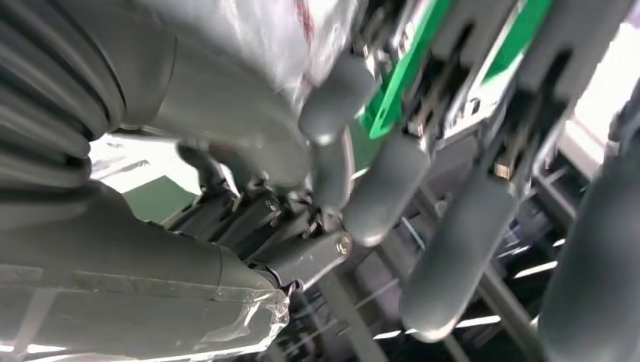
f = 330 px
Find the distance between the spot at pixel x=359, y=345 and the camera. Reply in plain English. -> Looks like 2.41 meters.
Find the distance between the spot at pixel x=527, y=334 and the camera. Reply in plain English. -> Looks like 2.45 meters.
